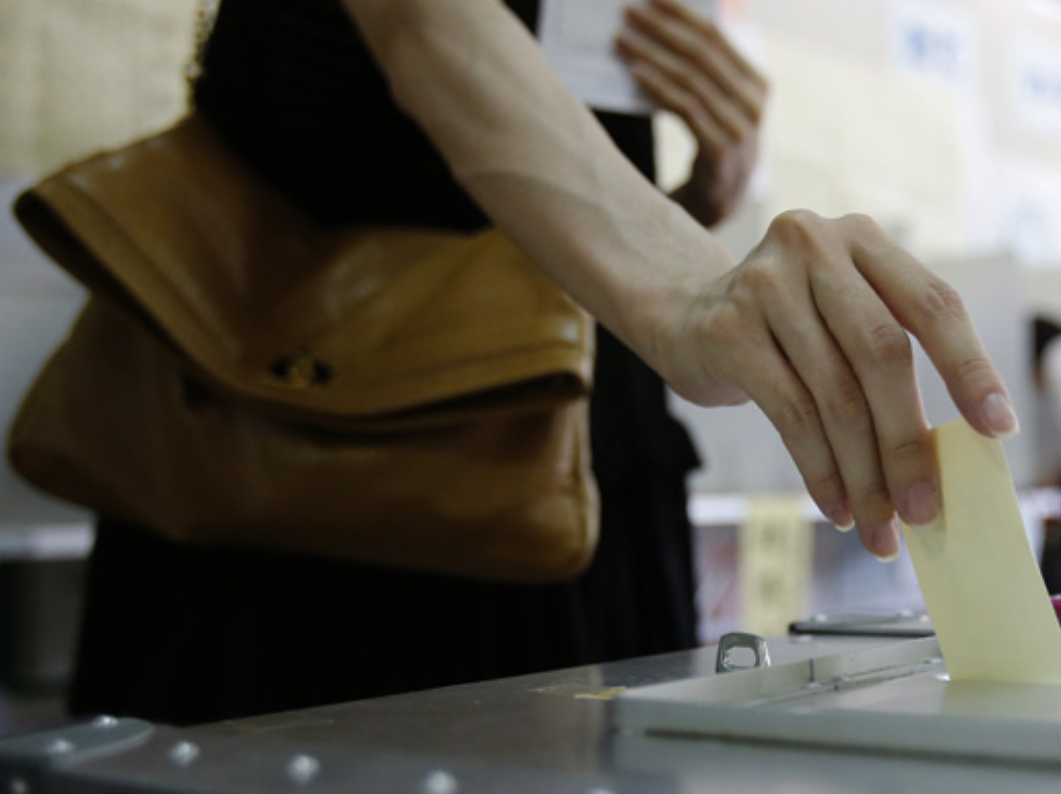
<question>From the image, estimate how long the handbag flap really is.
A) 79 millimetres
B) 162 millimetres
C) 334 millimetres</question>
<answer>C)</answer>
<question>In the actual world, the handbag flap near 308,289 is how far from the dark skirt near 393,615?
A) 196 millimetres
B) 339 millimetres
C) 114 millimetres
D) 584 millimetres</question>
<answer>A)</answer>
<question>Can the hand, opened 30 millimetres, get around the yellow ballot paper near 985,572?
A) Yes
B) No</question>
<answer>B)</answer>
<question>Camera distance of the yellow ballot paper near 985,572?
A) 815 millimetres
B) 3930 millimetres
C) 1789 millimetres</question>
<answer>A)</answer>
